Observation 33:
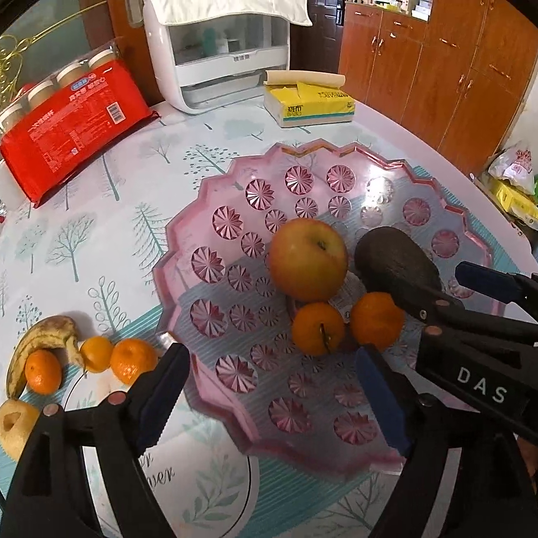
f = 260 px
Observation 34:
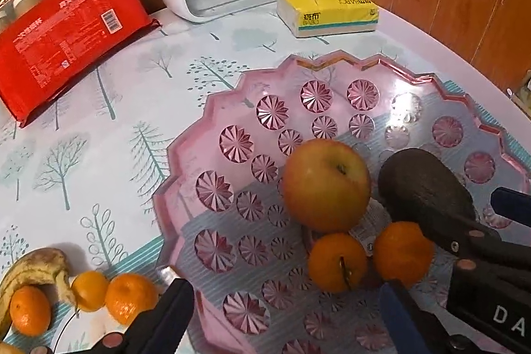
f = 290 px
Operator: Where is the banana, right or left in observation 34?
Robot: left
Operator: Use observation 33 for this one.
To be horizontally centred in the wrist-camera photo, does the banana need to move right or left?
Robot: right
